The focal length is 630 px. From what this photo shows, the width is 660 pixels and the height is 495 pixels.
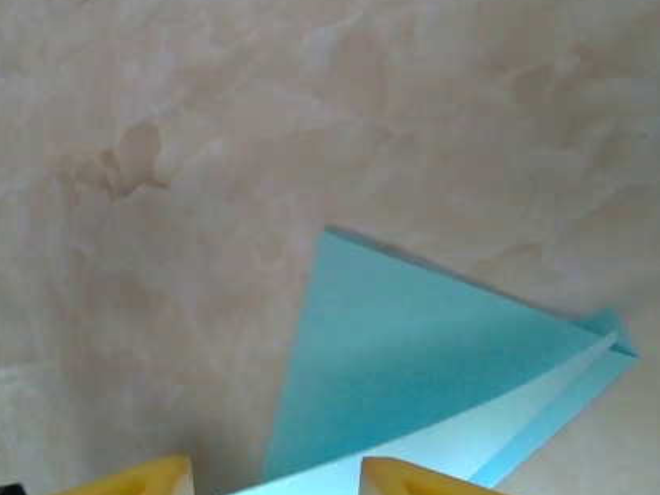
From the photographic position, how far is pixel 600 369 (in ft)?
0.463

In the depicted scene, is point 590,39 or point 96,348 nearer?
point 590,39

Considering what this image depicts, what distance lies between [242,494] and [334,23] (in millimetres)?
128

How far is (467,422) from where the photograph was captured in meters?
0.150

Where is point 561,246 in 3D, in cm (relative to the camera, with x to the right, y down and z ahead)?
(5.1, 0.0, 14.5)

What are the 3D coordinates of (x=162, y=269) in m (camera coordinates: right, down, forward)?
(-0.063, 0.008, 0.232)

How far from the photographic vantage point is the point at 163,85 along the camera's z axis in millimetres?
226

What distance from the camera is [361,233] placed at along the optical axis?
17.7 centimetres

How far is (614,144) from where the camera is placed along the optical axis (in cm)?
13.8

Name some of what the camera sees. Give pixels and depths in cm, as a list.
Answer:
- paper (417, 358): 16.8 cm

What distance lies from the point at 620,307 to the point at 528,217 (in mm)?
27

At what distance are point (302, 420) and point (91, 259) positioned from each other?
0.124 meters

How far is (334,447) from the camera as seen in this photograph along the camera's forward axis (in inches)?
7.33

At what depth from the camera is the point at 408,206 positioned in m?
0.168

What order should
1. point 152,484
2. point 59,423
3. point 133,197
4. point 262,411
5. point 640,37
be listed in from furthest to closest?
point 59,423
point 133,197
point 262,411
point 640,37
point 152,484

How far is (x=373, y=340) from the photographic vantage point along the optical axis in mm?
177

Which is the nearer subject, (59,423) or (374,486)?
(374,486)

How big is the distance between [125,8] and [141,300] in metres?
0.114
